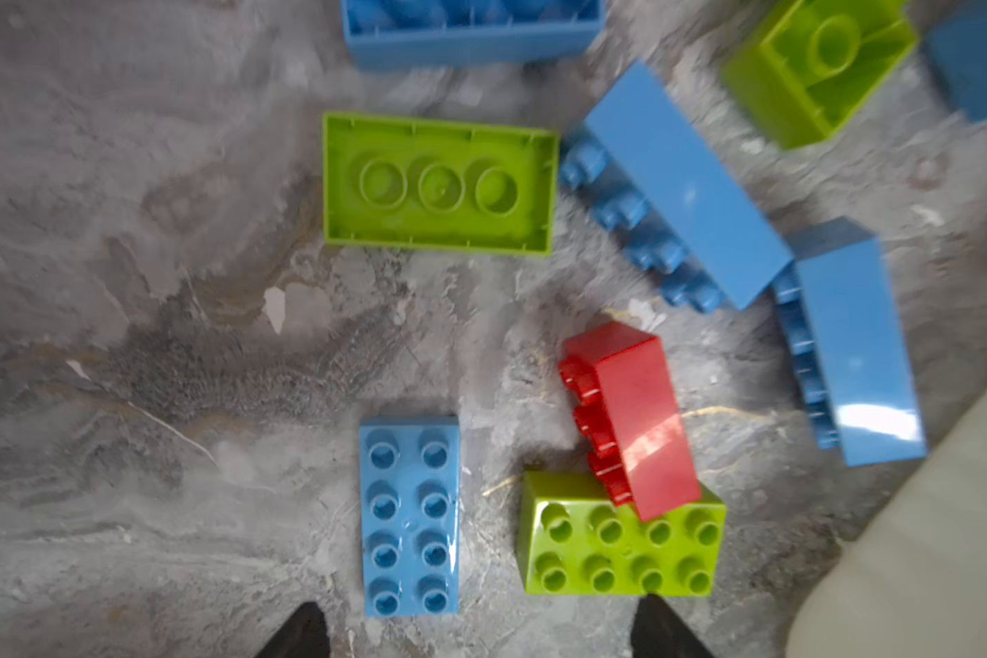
### If the gripper shifted slightly right, as seen from its camera, would its distance to the blue lego at pixel x=638, y=155 become larger or smaller?
(A) larger (B) smaller
(B)

### Gripper yanks the blue lego at pixel x=638, y=155 sideways, camera view: which way does it go, right or left?
(A) left (B) right
(A)

